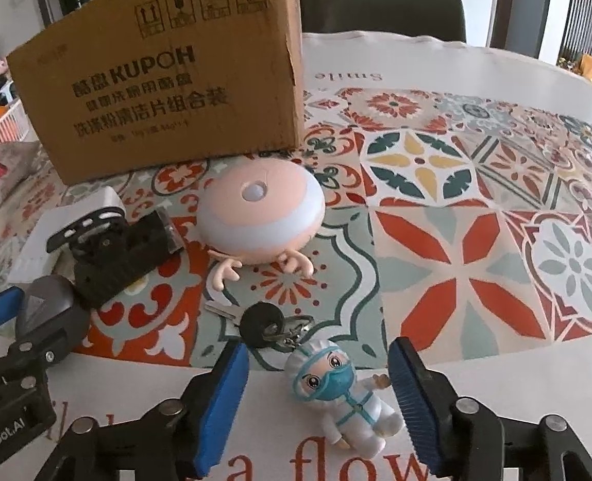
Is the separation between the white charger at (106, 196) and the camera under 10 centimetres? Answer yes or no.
No
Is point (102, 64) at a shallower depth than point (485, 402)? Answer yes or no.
No
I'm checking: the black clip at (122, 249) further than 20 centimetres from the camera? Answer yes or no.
No
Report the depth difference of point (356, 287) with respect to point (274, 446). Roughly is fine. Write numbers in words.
Five centimetres
